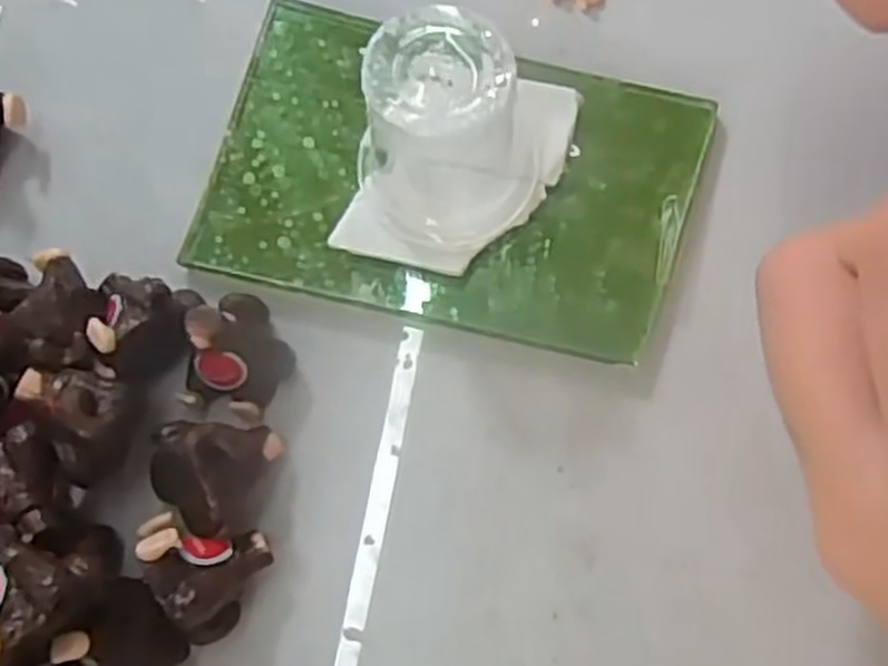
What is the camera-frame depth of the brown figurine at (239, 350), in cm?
18.0
